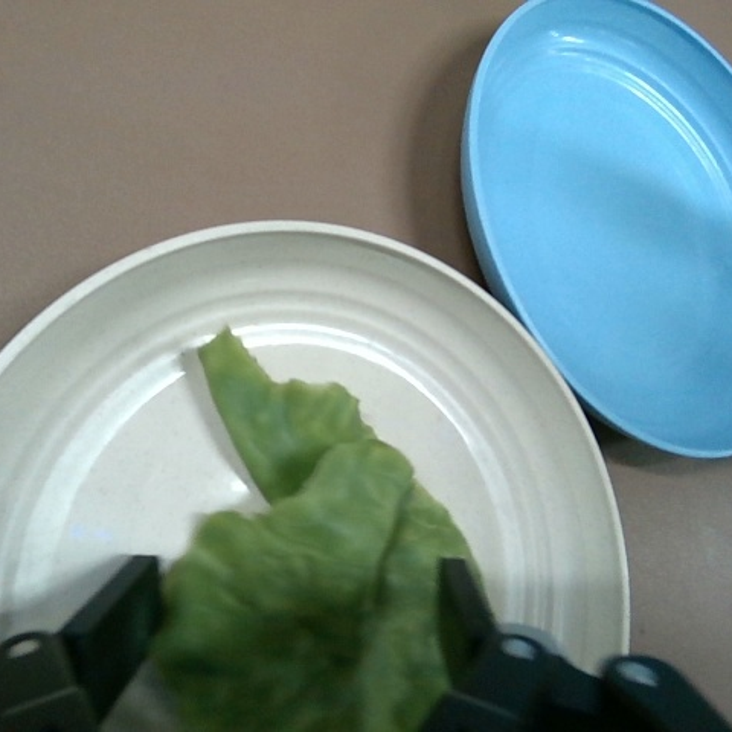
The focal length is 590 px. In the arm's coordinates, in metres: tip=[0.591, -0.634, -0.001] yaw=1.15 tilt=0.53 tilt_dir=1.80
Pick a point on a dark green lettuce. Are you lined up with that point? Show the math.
Dark green lettuce: pixel (319, 526)
Going straight down, the gripper lands at: (300, 596)
Error right in the picture ≈ -0.001 m
Error up in the picture ≈ 0.019 m
Picture right, in the arm's axes = (cos(yaw), sin(yaw)) = (cos(1.15), sin(1.15)) = (0.408, 0.913)
Picture up, in the arm's axes = (-sin(yaw), cos(yaw)) = (-0.913, 0.408)
Move = error right * picture right + error up * picture up = -0.001 * (0.408, 0.913) + 0.019 * (-0.913, 0.408) = (-0.018, 0.007) m
New position = tip + move = (0.591, -0.634) + (-0.018, 0.007) = (0.573, -0.627) m
Distance to move = sqrt((-0.018)^2 + 0.007^2) = 0.019 m
Lined up (within 0.02 m)? 0.019 < 0.02, so yes
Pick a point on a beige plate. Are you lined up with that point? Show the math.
Beige plate: pixel (75, 414)
Going straight down, the gripper lands at: (300, 596)
Error right in the picture ≈ -0.061 m
Error up in the picture ≈ 0.048 m
Picture right, in the arm's axes = (cos(yaw), sin(yaw)) = (cos(1.15), sin(1.15)) = (0.408, 0.913)
Picture up, in the arm's axes = (-sin(yaw), cos(yaw)) = (-0.913, 0.408)
Move = error right * picture right + error up * picture up = -0.061 * (0.408, 0.913) + 0.048 * (-0.913, 0.408) = (-0.069, -0.036) m
New position = tip + move = (0.591, -0.634) + (-0.069, -0.036) = (0.522, -0.670) m
Distance to move = sqrt((-0.069)^2 + (-0.036)^2) = 0.078 m
Lined up (within 0.02 m)? 0.078 >= 0.02, so no
